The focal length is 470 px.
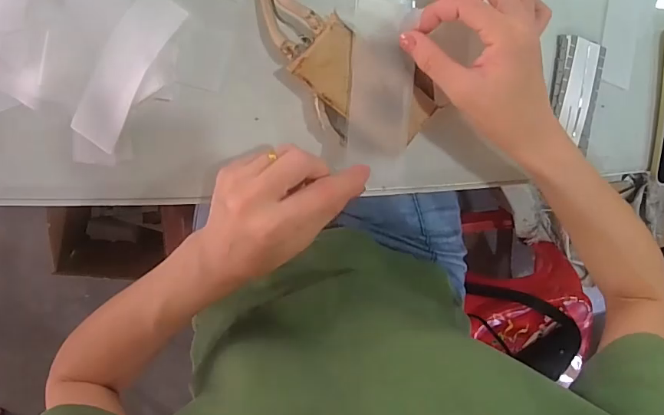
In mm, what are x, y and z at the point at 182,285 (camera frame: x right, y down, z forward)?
(-111, 60, 336)

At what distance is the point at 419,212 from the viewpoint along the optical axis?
0.527 m

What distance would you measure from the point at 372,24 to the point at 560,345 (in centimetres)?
87.1

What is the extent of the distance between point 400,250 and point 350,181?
215 millimetres

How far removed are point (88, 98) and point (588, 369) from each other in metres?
0.447

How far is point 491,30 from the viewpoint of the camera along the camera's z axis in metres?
0.268

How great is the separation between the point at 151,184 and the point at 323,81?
0.167 meters

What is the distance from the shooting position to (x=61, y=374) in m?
0.329

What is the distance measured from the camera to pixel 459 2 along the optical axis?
0.907 ft

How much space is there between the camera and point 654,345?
0.268 metres

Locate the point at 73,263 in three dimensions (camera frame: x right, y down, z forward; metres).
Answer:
(-0.551, 0.136, 0.898)

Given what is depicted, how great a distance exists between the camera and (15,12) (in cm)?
27.8

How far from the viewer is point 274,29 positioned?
32.3 cm

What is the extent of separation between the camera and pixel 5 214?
107.1 centimetres

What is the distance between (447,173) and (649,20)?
0.862 ft

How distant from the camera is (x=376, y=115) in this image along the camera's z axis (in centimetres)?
32.9

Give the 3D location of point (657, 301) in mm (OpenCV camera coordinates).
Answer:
(268, 89, 319)

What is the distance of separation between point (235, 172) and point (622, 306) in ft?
1.097
